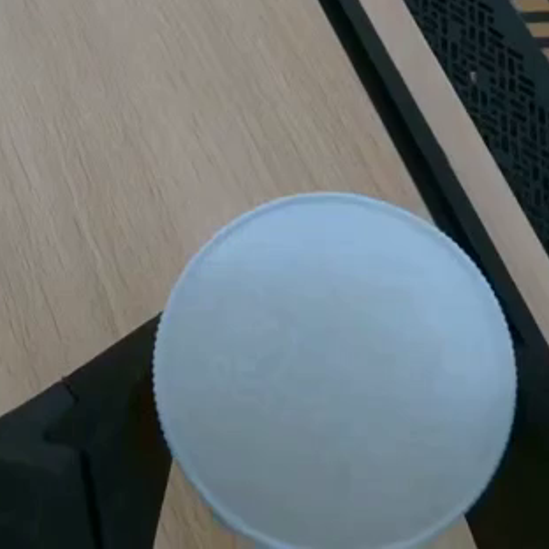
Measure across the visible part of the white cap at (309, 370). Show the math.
True span ≈ 4.4 cm
Edge pixels: (153, 370), (512, 370)
Span in pixels = 512 − 153 = 359 px
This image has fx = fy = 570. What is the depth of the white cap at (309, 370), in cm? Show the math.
Depth = focal length × true span ÷ span in pixels = 570 × 4.4 ÷ 359 = 7.0 cm
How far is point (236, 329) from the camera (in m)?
0.070
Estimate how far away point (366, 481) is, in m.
0.066
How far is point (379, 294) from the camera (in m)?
0.070
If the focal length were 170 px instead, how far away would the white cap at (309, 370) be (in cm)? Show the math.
Depth = focal length × true span ÷ span in pixels = 170 × 4.4 ÷ 359 = 2.1 cm
